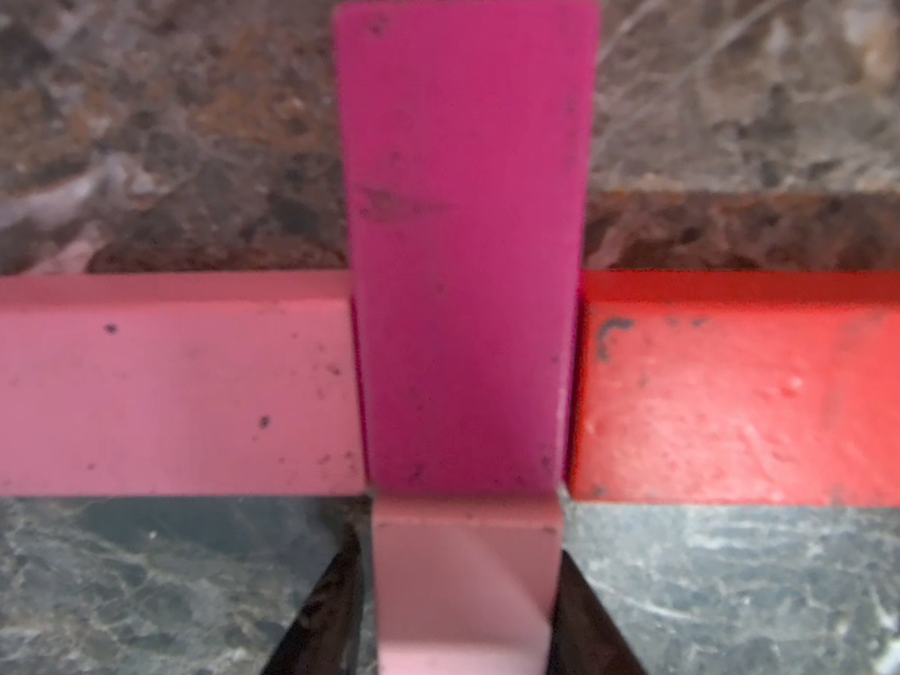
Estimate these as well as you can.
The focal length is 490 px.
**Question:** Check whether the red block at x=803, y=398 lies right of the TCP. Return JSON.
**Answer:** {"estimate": true}

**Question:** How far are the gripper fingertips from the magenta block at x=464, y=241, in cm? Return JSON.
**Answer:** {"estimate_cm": 6.8}

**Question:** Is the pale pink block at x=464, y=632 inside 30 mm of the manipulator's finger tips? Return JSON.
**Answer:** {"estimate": true}

